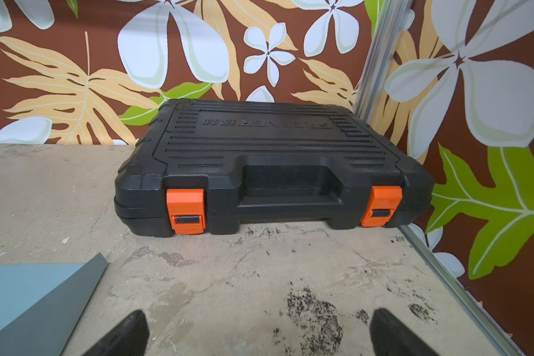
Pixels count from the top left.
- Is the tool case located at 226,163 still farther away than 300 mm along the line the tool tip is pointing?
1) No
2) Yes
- 1)
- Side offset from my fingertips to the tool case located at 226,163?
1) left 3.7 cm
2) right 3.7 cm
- 1)
